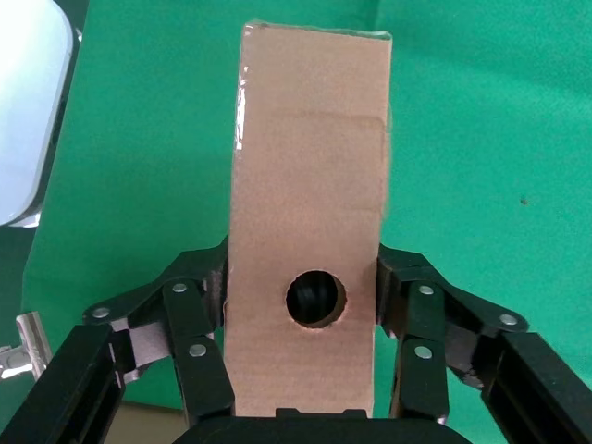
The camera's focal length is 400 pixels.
1. Kindly provide the distance between the point at (x=552, y=188) and the metal binder clip seen at (x=8, y=356). Measure in inches.
20.3 in.
2. What's the depth of the point at (x=157, y=258) in this frame in inches?
14.1 in.
3. Roughly how far is the point at (x=511, y=35) from the point at (x=157, y=258) in the actual scene in inches?
15.5 in.
